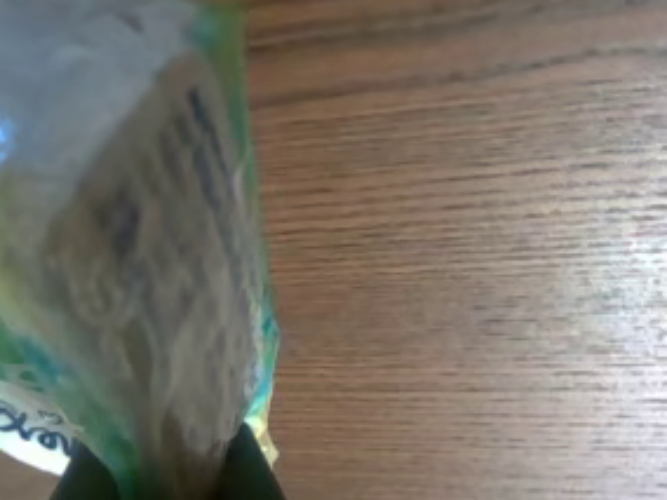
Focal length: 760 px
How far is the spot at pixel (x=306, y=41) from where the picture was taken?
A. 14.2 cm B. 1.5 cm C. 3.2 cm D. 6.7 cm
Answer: A
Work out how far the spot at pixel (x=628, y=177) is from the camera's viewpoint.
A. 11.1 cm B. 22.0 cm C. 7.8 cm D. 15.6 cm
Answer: D
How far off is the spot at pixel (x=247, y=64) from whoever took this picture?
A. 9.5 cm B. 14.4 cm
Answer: B
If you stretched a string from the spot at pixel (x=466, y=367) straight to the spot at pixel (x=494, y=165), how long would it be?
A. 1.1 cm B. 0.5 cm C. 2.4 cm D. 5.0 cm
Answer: D
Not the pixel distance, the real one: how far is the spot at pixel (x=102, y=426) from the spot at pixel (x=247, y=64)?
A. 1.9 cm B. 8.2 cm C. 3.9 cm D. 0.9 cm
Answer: B
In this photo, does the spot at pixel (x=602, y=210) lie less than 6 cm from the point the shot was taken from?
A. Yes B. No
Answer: B
